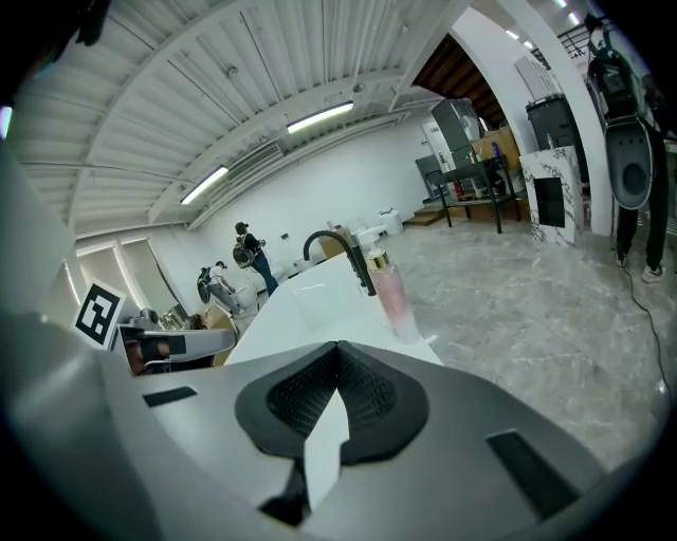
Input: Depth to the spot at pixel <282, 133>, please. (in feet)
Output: 7.6 feet.
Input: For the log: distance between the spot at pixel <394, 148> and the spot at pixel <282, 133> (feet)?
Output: 8.0 feet.
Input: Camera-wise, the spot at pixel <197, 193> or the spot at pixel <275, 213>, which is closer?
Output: The spot at pixel <197, 193>.
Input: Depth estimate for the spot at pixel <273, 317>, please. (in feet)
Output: 2.8 feet.
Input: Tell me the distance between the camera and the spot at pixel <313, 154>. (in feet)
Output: 10.2 feet.
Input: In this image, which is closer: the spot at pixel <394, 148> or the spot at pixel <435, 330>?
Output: The spot at pixel <435, 330>.
